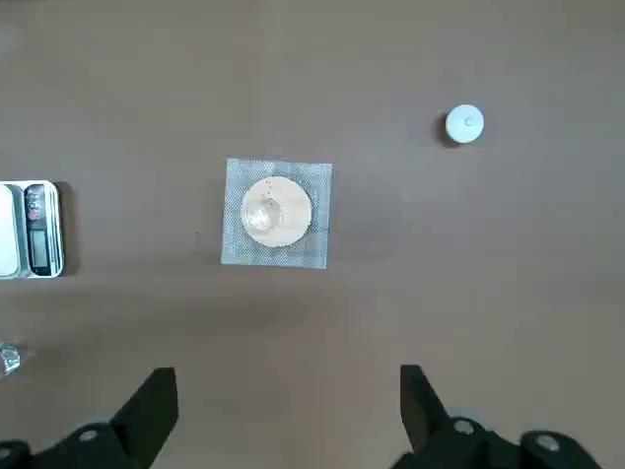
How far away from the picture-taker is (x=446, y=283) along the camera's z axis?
1.890 feet

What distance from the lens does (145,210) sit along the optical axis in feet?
1.928

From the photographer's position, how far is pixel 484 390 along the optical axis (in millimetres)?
585

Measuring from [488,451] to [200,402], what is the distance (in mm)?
602

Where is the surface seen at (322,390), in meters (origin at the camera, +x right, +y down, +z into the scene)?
(0.016, 0.245, 0.597)

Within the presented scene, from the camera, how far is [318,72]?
1.842 feet

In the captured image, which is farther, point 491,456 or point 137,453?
point 137,453

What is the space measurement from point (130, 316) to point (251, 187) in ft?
1.061

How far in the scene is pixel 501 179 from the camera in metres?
0.561

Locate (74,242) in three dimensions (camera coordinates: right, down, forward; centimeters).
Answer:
(-37.4, 1.3, 59.6)

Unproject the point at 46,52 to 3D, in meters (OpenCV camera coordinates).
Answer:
(-0.403, -0.276, 0.576)

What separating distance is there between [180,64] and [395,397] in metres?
0.606

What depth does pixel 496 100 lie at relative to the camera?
553 mm

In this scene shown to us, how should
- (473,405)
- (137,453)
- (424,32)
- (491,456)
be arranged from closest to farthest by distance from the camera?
(491,456)
(137,453)
(424,32)
(473,405)

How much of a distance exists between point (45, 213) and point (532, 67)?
752 mm

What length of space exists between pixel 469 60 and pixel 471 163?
14.8cm

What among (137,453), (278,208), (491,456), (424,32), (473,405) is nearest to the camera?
(491,456)

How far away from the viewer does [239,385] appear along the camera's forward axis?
602mm

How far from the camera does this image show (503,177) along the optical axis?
22.09 inches

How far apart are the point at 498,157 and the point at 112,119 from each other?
582 mm

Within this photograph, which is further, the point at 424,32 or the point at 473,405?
the point at 473,405

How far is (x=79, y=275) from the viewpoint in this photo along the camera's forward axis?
23.60 inches

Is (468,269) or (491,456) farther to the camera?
(468,269)
